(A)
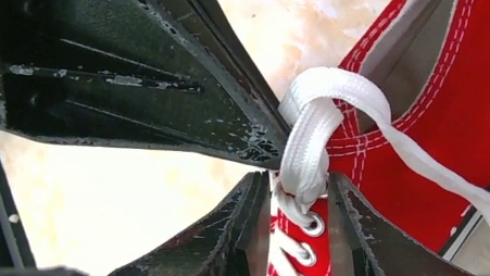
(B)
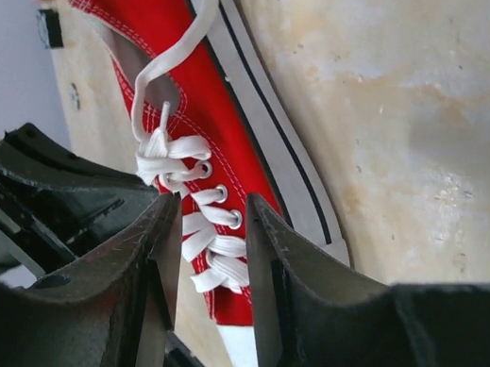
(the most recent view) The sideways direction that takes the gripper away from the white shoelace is right.
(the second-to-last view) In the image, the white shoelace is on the right.
